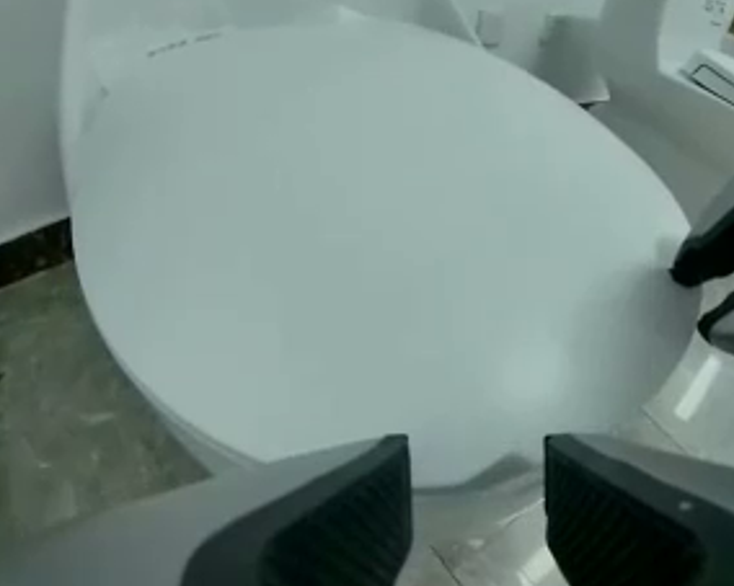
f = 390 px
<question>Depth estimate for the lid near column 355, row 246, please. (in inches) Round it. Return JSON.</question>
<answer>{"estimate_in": 7}</answer>
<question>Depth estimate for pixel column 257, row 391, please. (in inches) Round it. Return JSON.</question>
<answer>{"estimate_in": 5}</answer>
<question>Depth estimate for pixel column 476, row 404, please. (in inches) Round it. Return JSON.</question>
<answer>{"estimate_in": 5}</answer>
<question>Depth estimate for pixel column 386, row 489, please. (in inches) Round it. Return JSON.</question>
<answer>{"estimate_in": 3}</answer>
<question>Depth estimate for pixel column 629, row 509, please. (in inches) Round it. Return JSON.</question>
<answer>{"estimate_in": 2}</answer>
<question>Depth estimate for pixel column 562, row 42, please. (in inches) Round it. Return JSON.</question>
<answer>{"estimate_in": 36}</answer>
